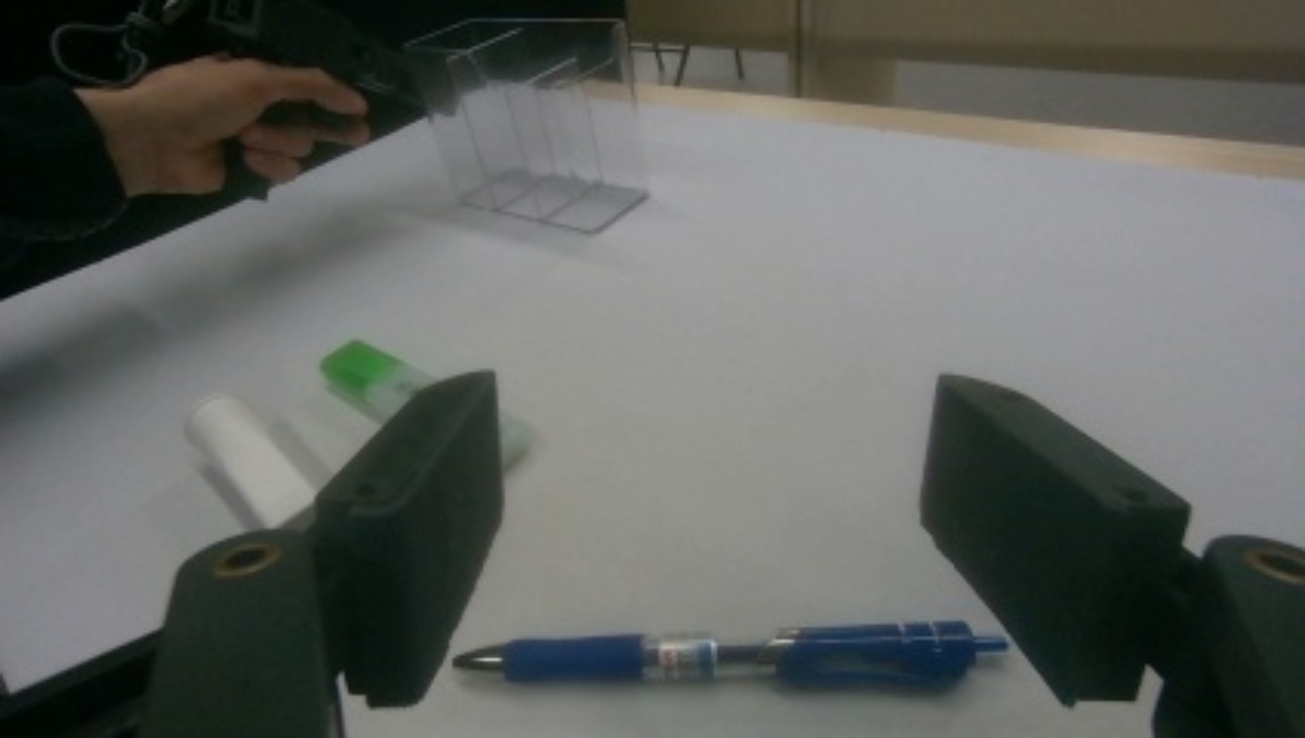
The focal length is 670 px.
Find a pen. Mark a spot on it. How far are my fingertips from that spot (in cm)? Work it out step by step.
Where the fingertips would meet: pixel (704, 408), depth ≈ 11.2 cm
Pen: pixel (912, 653), depth ≈ 16.9 cm
Forward = object depth - fingertip depth = 16.9 - 11.2 = 5.7 cm
Right of the fingertips ≈ 5.8 cm
Down from the fingertips ≈ 6.6 cm
Total distance = √(forward² + right² + down²) = √(5.7² + 5.8² + 6.6²) = 10.5 cm
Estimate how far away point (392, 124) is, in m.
0.62
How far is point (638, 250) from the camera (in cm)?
37.1
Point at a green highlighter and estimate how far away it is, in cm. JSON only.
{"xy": [373, 376], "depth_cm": 29.0}
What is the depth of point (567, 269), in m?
0.37
